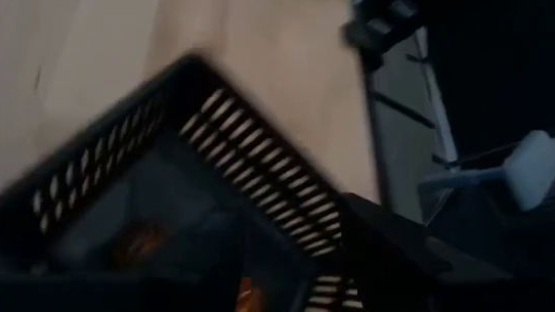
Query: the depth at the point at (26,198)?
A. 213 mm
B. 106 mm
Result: B.
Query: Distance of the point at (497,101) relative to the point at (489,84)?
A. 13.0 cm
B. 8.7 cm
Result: A.
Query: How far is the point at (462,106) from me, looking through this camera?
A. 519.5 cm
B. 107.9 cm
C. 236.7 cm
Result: C.
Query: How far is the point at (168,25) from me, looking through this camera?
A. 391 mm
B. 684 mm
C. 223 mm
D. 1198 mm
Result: C.
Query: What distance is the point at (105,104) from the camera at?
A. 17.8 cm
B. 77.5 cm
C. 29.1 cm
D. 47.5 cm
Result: A.
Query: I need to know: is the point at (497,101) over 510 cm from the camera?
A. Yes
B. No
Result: B.
